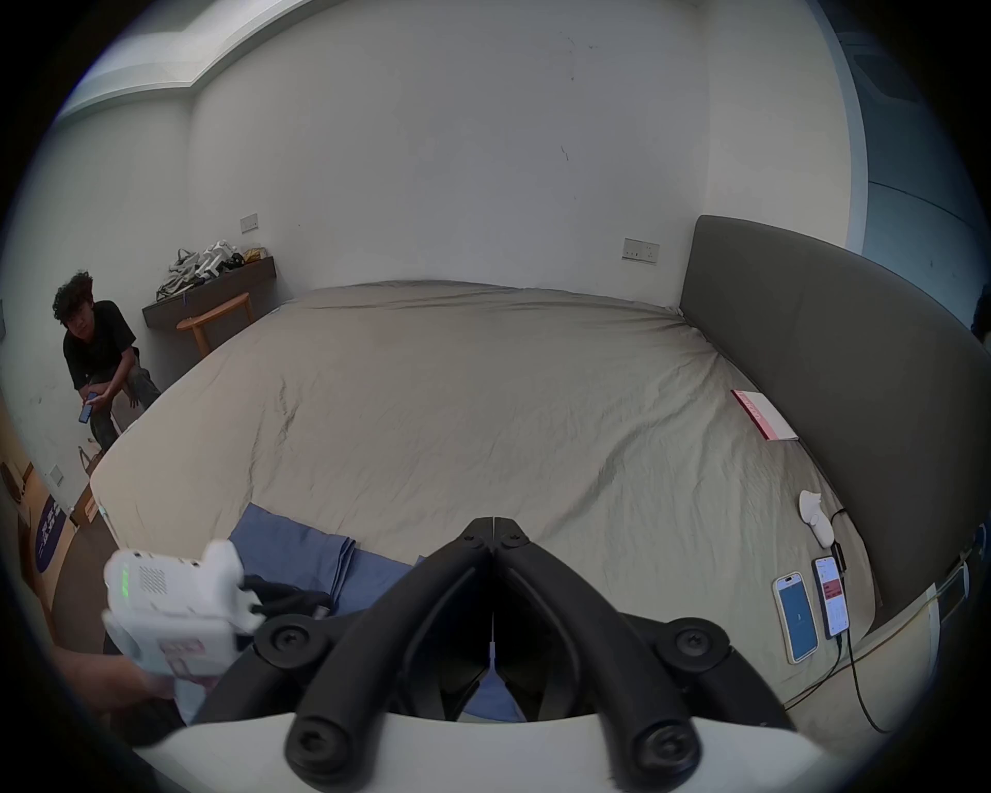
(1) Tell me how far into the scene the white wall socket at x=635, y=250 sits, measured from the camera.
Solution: About 114.4 cm.
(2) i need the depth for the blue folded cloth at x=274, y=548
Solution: About 30.4 cm.
